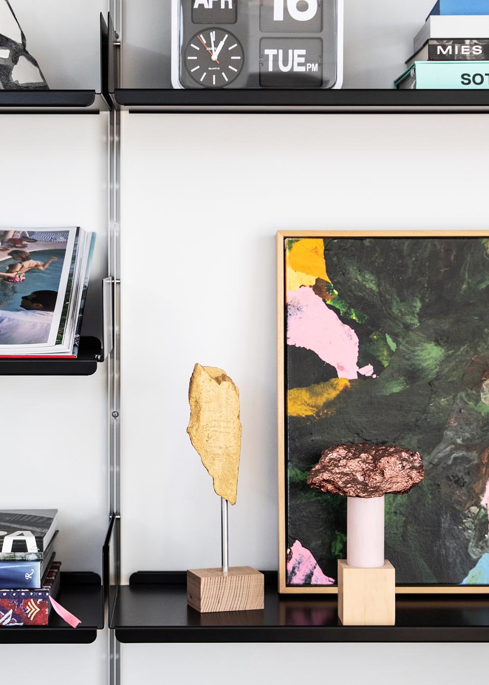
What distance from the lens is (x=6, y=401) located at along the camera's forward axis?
1664 mm

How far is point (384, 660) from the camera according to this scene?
1724mm

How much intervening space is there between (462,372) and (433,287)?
0.14 meters

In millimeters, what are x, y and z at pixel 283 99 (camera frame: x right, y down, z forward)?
(53, -333, 1428)

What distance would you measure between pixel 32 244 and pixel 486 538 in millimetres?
829

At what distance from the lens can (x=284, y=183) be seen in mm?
1670

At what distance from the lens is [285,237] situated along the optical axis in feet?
5.39

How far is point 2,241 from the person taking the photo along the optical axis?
159 centimetres

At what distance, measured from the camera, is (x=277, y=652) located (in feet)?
5.62

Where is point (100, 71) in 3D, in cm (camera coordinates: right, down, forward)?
(-21, -39, 147)

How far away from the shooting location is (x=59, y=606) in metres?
1.46

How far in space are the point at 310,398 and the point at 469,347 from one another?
0.86 feet

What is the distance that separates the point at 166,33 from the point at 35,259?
1.39 feet

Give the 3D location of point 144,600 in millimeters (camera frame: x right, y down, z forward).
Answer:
(-152, 389, 1596)

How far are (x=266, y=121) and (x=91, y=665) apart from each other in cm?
92

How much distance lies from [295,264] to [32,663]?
77cm

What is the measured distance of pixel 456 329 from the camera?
1.66 metres

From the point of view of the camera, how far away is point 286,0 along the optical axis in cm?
150
